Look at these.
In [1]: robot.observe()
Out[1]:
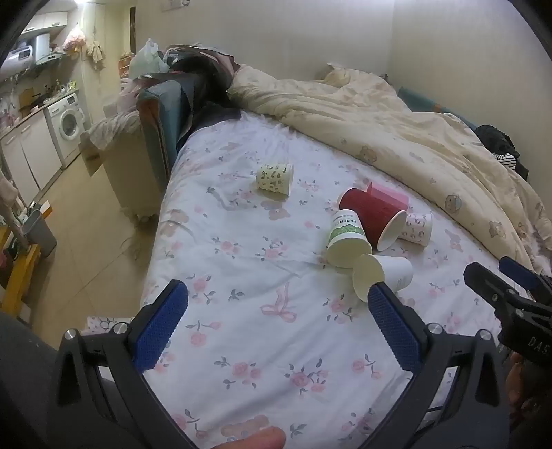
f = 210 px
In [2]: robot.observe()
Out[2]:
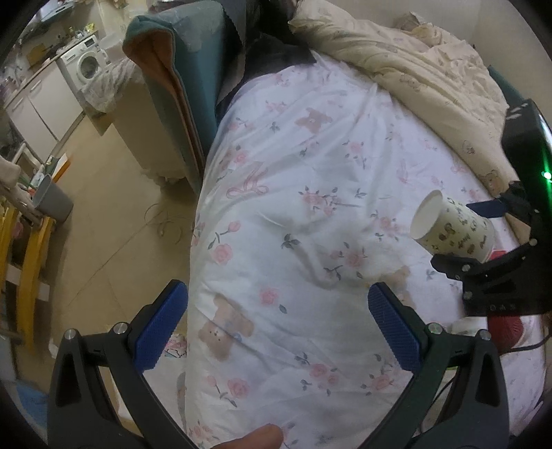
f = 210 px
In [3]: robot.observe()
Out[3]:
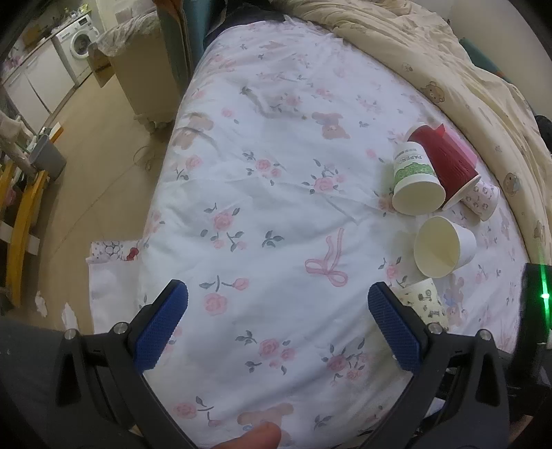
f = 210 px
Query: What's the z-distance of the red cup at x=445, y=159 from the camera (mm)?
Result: 221 millimetres
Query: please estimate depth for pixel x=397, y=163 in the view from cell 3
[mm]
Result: 237 millimetres
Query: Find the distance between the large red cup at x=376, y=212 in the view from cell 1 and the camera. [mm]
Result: 343 millimetres
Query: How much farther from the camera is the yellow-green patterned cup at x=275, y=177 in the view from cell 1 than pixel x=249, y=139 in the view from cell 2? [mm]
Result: 142 millimetres
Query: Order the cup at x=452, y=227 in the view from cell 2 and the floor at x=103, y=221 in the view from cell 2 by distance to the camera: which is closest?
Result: the cup
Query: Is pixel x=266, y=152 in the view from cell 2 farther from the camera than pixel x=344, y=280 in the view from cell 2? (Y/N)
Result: Y
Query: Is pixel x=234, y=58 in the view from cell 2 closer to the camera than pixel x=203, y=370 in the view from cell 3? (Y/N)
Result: N
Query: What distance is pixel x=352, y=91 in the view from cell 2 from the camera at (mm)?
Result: 389 millimetres
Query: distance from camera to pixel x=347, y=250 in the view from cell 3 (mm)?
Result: 218 millimetres
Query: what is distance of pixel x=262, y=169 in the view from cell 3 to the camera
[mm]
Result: 245 millimetres
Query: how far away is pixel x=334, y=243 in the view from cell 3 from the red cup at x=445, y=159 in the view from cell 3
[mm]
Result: 208 millimetres
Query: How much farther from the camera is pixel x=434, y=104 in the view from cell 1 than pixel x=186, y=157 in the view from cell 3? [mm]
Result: 716 millimetres
